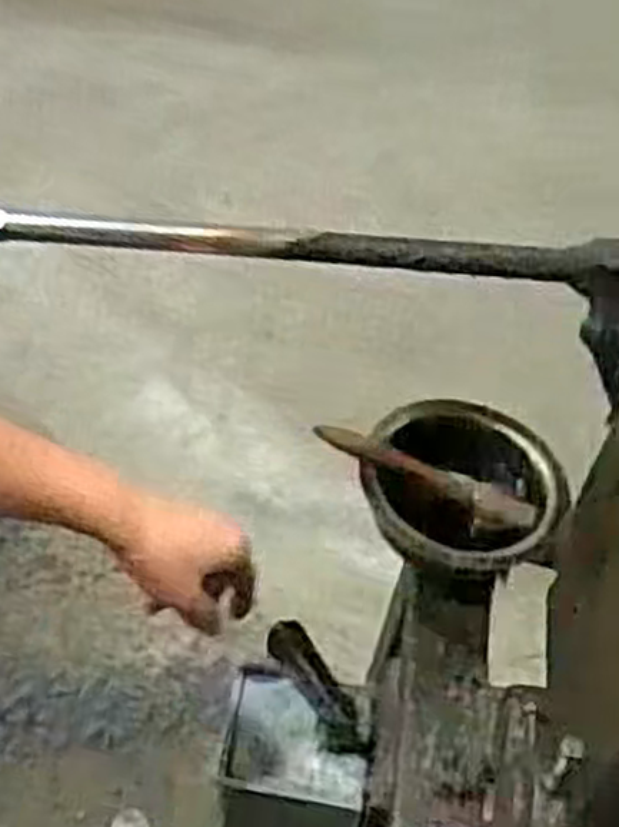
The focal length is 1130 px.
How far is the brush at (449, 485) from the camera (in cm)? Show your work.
Opposite edges: (312, 430), (536, 518)
Actual span across the line of sight ~ 15.6 cm
Apparent span = sqrt((536 - 312)**2 + (518 - 430)**2) = 241 px
Distance = focal length * actual span / apparent span = 1130 * 15.6 / 241 = 73.1 cm
